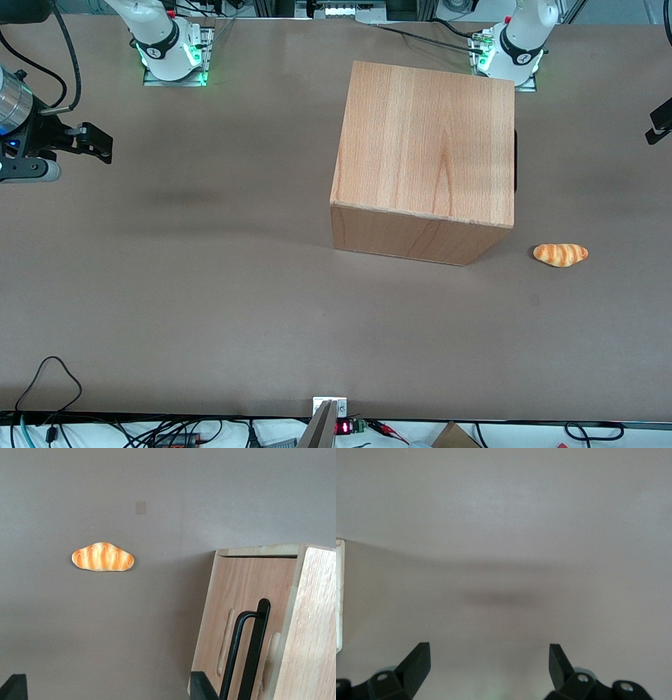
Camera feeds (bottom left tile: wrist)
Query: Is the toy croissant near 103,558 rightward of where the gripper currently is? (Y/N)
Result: N
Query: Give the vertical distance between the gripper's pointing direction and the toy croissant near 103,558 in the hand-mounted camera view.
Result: Approximately 1.7 cm up.
